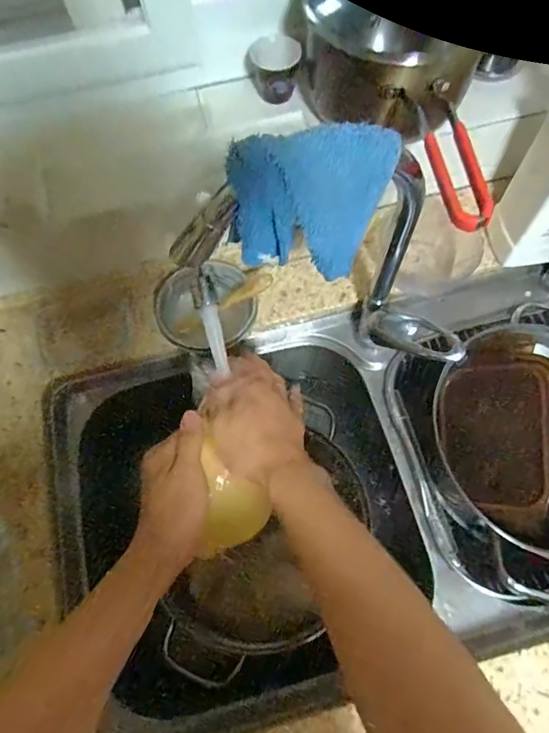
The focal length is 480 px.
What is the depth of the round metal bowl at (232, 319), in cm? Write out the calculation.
Endpoints: (153, 306), (258, 306)
Physical size ~ 12.8 cm
Size in the image = 258 - 153 = 105 px
Depth = focal length * physical size / size in the image = 480 * 12.8 / 105 = 58.5 cm
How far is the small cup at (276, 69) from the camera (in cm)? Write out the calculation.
Endpoints: (277, 33), (276, 105)
Physical size ~ 7.8 cm
Size in the image = sqrt((277 - 276)**2 + (105 - 33)**2) = 72 px
Depth = focal length * physical size / size in the image = 480 * 7.8 / 72 = 52.0 cm
